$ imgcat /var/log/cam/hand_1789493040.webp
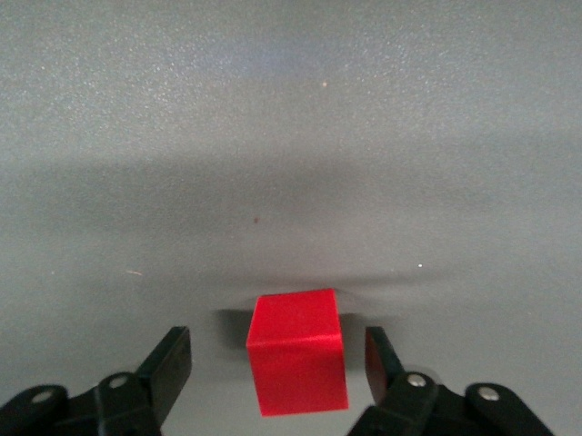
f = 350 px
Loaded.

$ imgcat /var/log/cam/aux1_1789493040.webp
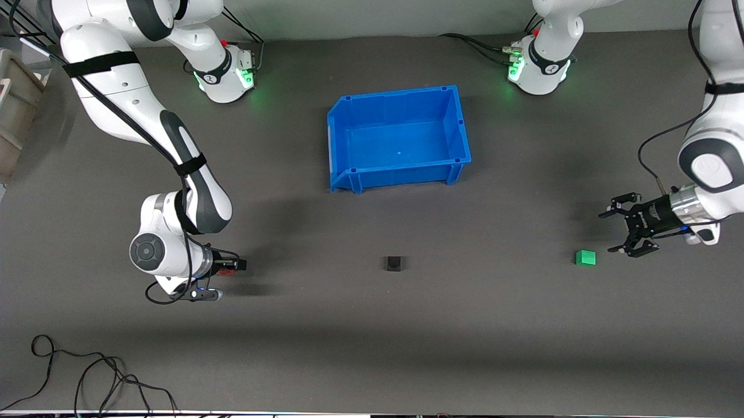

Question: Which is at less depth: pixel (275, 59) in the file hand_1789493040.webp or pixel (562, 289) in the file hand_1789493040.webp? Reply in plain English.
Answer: Going with pixel (275, 59) in the file hand_1789493040.webp.

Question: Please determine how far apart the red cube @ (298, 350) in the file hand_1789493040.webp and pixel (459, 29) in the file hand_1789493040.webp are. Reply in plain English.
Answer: Just about 134 millimetres.

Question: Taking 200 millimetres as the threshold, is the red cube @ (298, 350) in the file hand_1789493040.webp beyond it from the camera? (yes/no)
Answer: no

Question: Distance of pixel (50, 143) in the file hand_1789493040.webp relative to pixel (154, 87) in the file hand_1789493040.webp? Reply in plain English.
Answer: I get 49 millimetres.

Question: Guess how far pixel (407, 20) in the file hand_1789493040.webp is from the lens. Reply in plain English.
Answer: I'd say 131 millimetres.

